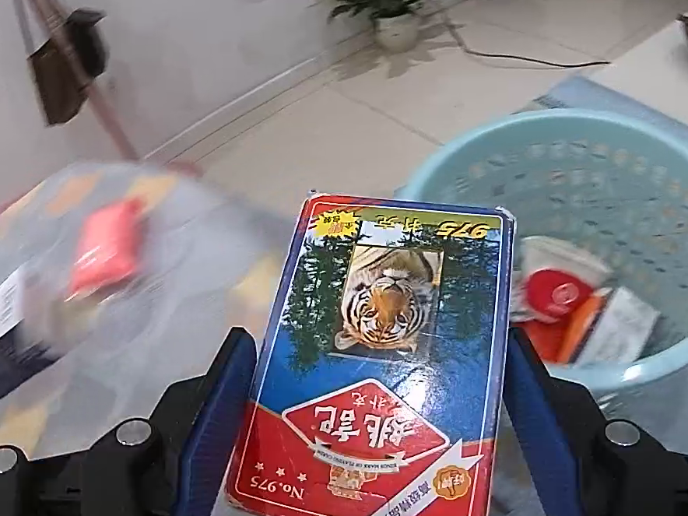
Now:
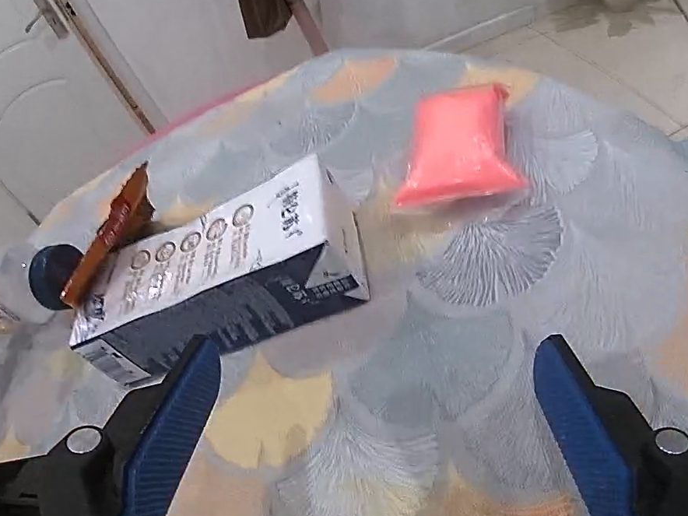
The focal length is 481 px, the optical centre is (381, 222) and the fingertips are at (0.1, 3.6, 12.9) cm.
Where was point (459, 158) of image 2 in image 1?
[97, 259]
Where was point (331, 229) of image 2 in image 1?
[28, 316]
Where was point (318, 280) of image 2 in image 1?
[23, 350]
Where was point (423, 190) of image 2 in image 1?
[79, 283]
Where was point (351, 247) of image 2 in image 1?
[45, 325]
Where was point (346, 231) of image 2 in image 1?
[44, 315]
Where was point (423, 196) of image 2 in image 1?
[80, 287]
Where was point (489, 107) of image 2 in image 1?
[120, 217]
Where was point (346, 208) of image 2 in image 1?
[46, 299]
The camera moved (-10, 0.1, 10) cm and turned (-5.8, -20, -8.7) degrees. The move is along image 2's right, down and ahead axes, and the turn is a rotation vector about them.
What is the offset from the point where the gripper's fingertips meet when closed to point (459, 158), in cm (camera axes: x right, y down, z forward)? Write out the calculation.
In image 1: (97, 259)
Lens distortion: too large to triangulate
Depth ~ 18.5 cm
Right of the camera = (x - centre x) * depth / focal length = (459 - 381) * 18.5 / 481 = 3.0 cm
Down from the camera = (y - centre y) * depth / focal length = (158 - 222) * 18.5 / 481 = -2.5 cm
Offset = (right, down, depth) - fingertips = (3.0, -2.5, 18.5) - (0.1, 3.6, 12.9) = (2.9, -6.1, 5.6) cm
Would the fingertips close on that exact spot? no
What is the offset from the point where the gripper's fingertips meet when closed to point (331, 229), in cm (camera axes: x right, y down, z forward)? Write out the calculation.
In image 1: (28, 316)
Lens distortion: too large to triangulate
Depth ~ 16.5 cm
Right of the camera = (x - centre x) * depth / focal length = (331 - 381) * 16.5 / 481 = -1.7 cm
Down from the camera = (y - centre y) * depth / focal length = (229 - 222) * 16.5 / 481 = 0.2 cm
Offset = (right, down, depth) - fingertips = (-1.7, 0.2, 16.5) - (0.1, 3.6, 12.9) = (-1.8, -3.4, 3.6) cm
Would the fingertips close on that exact spot? no
